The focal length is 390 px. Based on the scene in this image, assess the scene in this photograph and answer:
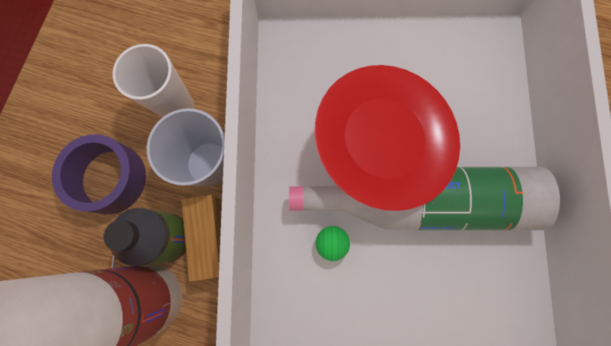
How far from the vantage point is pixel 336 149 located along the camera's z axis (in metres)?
0.42

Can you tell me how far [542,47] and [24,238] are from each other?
2.369 feet

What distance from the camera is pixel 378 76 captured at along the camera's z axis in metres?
0.45

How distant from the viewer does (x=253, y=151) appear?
51.4 centimetres

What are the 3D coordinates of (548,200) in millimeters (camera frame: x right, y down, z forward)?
(268, 31, 427)

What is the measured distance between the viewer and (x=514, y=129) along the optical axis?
20.46 inches

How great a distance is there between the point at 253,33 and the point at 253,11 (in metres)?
0.03

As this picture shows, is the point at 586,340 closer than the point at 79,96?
Yes

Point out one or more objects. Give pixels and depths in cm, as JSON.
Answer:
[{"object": "cup", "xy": [187, 148], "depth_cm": 51.1}, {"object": "ball", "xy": [332, 243], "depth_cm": 45.7}, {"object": "plate", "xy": [387, 138], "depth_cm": 44.3}]

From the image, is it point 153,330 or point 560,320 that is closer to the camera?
point 153,330

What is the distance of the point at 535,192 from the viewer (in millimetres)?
428

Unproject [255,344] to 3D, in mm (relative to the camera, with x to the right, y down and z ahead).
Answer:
(-62, 212, 479)

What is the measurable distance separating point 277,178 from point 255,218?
59 mm

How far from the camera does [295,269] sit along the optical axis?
49.4 centimetres

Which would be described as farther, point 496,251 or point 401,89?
point 496,251

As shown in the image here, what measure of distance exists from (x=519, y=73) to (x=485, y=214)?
9.07 inches

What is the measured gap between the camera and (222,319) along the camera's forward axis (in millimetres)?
374

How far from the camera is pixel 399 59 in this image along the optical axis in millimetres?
543
